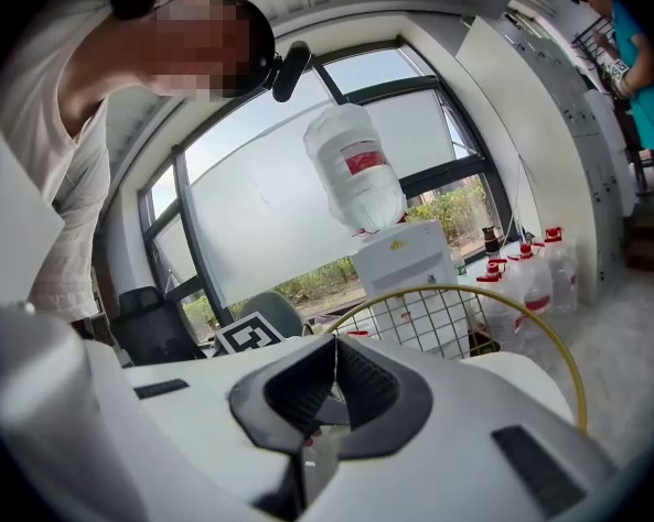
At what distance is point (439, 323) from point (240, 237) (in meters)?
1.43

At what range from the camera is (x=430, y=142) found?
3.201 feet

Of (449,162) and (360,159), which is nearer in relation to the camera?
(360,159)

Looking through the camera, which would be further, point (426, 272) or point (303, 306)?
point (303, 306)

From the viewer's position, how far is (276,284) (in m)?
1.30

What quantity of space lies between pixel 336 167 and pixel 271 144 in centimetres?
103.9

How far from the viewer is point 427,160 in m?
1.00

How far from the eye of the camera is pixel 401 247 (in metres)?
0.45

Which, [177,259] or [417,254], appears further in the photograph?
[177,259]

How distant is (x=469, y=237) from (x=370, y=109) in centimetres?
128.3

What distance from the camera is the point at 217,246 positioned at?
4.463 ft

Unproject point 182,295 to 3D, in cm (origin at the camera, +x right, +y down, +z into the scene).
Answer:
(-156.5, 38.4, 147.2)

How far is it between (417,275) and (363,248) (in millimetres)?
186

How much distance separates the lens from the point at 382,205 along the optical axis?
0.50 m

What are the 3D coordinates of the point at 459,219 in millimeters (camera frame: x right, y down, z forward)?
(1038, -321, 1073)

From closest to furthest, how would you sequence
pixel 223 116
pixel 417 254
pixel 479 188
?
pixel 417 254 < pixel 479 188 < pixel 223 116

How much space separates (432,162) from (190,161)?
229.7 cm

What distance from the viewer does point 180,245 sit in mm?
1526

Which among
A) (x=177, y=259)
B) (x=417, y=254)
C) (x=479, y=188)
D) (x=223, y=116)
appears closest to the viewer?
(x=417, y=254)

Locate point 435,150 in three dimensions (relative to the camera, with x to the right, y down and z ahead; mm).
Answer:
(821, -845, 983)

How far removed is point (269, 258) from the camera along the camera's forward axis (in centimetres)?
128.1

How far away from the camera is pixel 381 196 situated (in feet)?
1.61

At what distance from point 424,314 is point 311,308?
3.233ft
